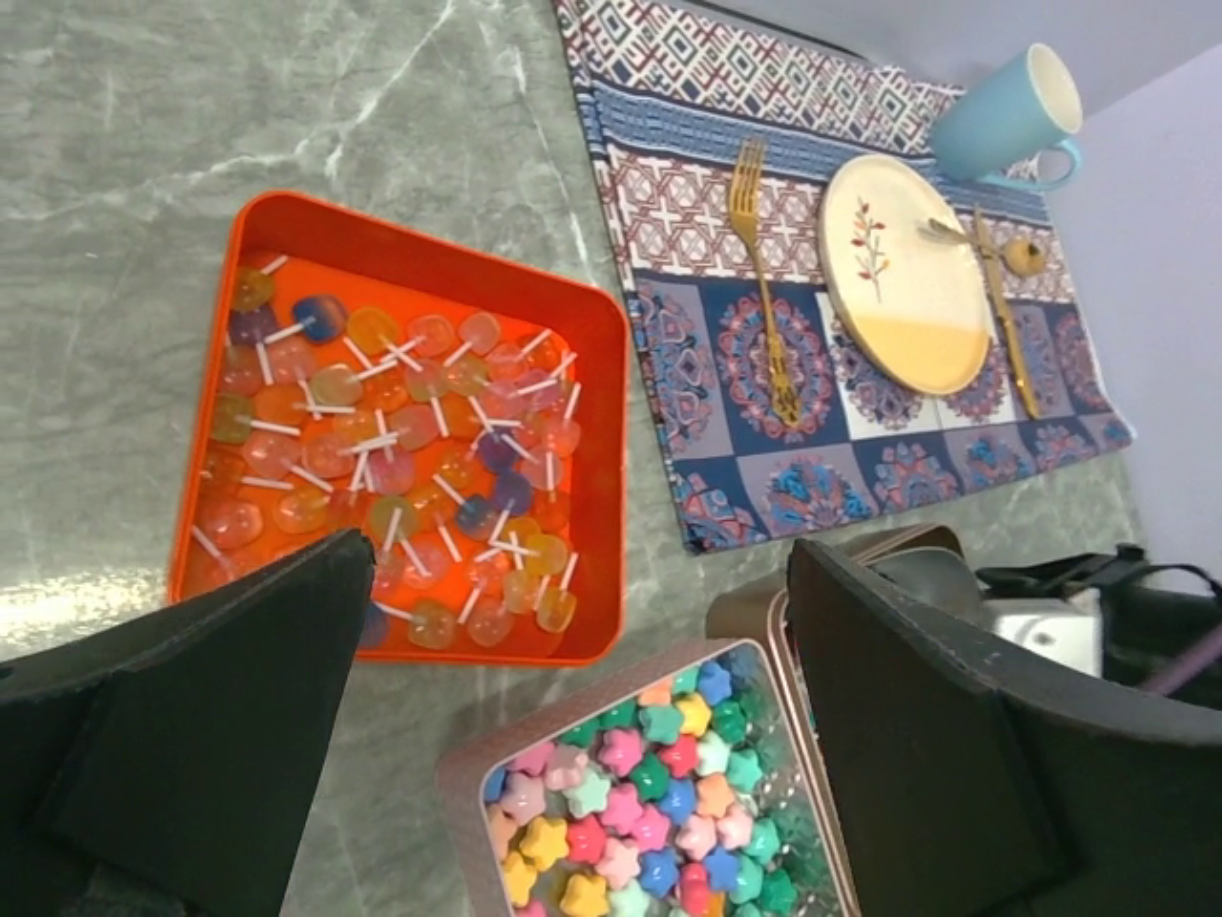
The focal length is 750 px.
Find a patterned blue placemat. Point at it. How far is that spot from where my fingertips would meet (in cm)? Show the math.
Where the fingertips would meet: pixel (578, 552), depth ≈ 14.9 cm
Patterned blue placemat: pixel (673, 85), depth ≈ 52.2 cm
Ahead = object depth - fingertip depth = 52.2 - 14.9 = 37.3 cm
Right of the fingertips ≈ 5.1 cm
Down from the fingertips ≈ -28.3 cm
Distance = sqrt(ahead^2 + right^2 + down^2) = sqrt(37.3^2 + 5.1^2 + (-28.3)^2) = 47.1 cm
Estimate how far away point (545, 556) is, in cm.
37.4
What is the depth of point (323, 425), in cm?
34.0
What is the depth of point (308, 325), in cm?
34.3
